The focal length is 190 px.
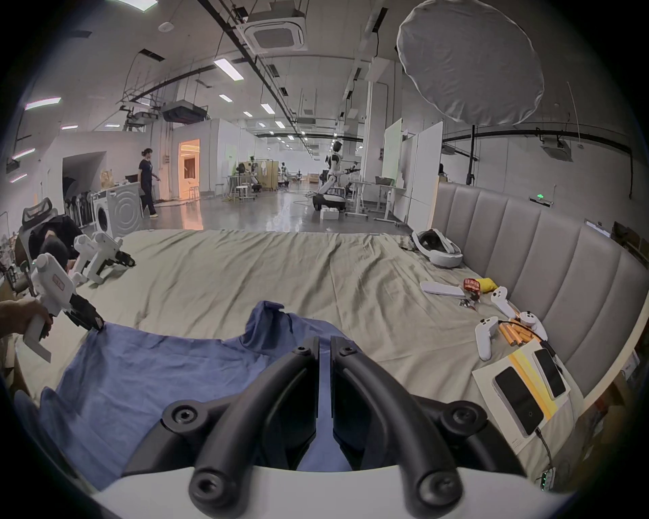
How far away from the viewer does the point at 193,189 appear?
554.6 centimetres

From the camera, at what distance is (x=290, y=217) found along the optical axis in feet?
12.00

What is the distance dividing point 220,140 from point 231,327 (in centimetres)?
737.5

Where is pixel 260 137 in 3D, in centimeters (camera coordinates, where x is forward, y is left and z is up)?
(599.8, 241.1, 460.9)

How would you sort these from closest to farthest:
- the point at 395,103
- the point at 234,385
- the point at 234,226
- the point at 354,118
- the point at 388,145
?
the point at 234,385 → the point at 234,226 → the point at 388,145 → the point at 395,103 → the point at 354,118

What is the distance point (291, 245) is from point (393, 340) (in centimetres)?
56.1

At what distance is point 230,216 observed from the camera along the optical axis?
3566 millimetres

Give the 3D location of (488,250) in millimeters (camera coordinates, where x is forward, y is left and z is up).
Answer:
(565, -633, 37)

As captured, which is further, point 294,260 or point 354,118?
point 354,118

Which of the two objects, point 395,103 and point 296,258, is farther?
point 395,103

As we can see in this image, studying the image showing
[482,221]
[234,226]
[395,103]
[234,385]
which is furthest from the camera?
[395,103]

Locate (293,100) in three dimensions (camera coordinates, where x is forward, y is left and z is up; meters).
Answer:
(5.544, 1.176, 5.976)

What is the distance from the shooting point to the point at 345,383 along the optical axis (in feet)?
0.24

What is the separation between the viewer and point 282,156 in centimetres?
627.7

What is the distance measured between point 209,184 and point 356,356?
745.3cm

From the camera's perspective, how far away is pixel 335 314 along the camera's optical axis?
1.384ft

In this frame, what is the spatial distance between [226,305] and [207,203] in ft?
18.52

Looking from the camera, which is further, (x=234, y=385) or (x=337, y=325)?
(x=337, y=325)

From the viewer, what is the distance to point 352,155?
620.9cm

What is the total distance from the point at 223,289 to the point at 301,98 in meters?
7.91

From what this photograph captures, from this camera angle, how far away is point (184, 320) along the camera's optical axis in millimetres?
335

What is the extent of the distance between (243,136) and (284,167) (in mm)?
2215

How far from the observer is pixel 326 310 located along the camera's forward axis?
0.43 metres
